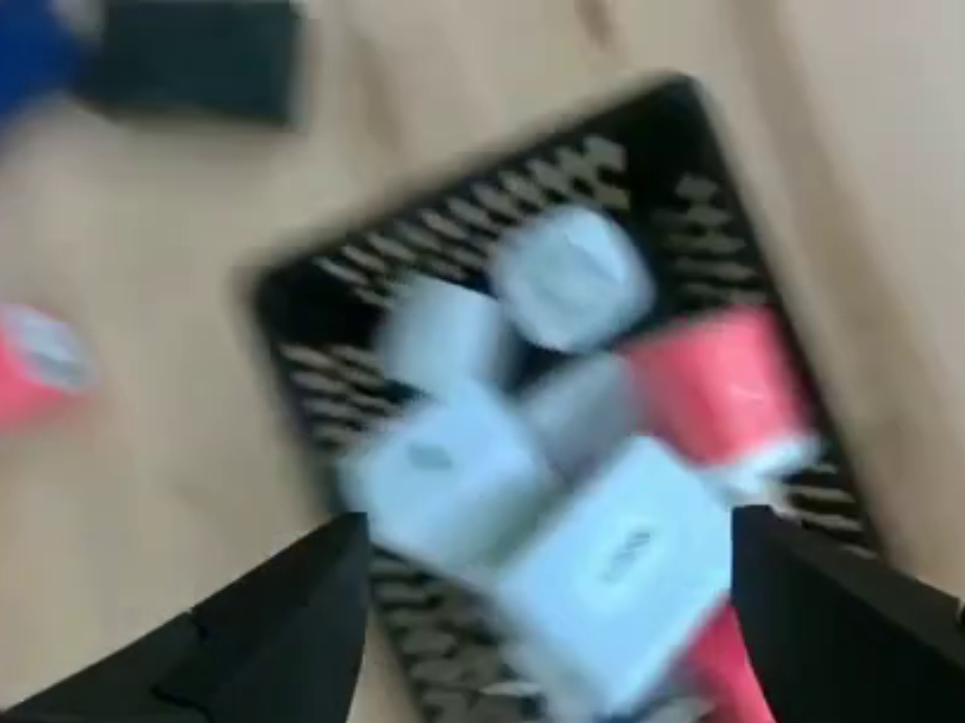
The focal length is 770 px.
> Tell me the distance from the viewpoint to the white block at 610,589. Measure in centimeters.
16.0 cm
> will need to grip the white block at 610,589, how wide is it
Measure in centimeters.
4.8 cm
